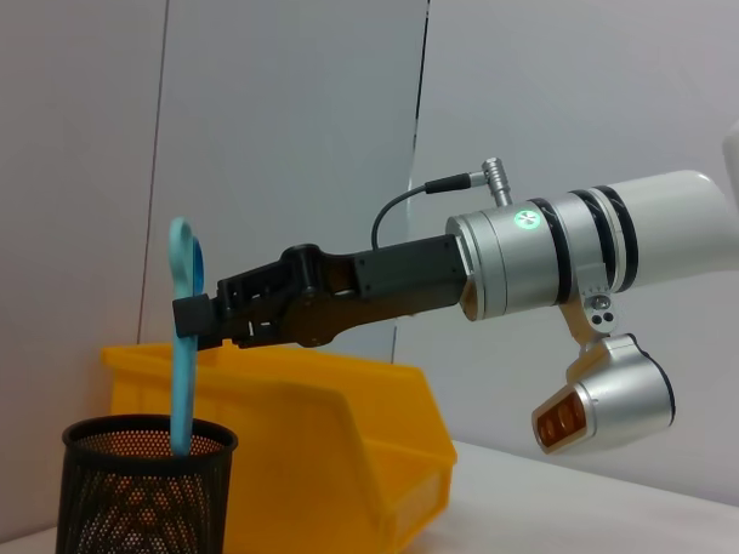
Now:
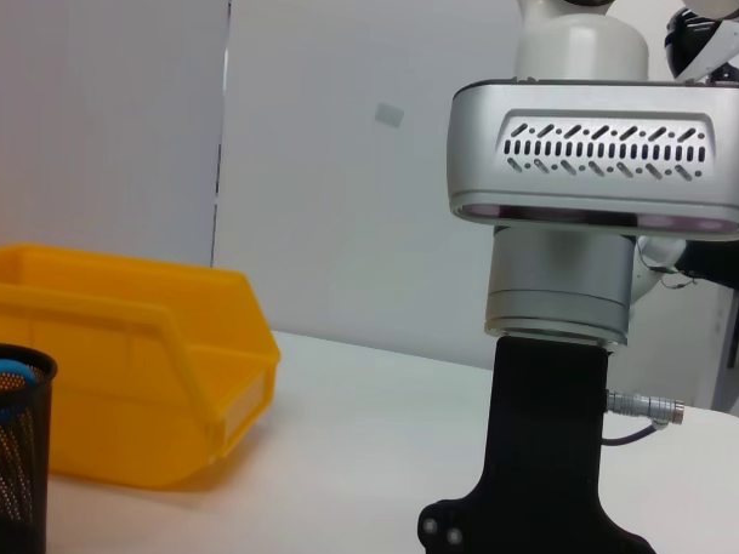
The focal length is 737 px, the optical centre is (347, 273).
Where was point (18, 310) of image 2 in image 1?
[209, 390]
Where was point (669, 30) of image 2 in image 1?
out of view
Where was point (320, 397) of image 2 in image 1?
[502, 510]
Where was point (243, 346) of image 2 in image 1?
[419, 444]
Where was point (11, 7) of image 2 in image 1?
[224, 125]
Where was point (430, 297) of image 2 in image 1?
hidden
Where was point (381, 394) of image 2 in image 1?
[571, 514]
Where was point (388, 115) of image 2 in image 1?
hidden
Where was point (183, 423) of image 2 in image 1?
[354, 514]
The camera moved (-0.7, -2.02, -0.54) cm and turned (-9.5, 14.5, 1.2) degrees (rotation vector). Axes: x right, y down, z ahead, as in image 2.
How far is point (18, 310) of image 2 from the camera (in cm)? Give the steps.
In image 1: (209, 390)
Lens distortion: small
Without the rotation = (209, 390) rotated by (9.5, -14.5, -1.2) degrees = (6, 276)
Parallax in y = 276 - 310 = -34 px
Pixels from centre = 276 - 273 = 3 px
Depth = (focal length * move down - pixels from centre * move ahead) / parallax = (737 * (-2.02) - 3 * (-0.54)) / (-34) = (-1488.74 - (-1.62)) / (-34) = -1487.12 / (-34) = 43.7 cm
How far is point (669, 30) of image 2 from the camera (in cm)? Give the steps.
In image 1: out of view, so can't triangulate
Estimated depth: about 198.5 cm
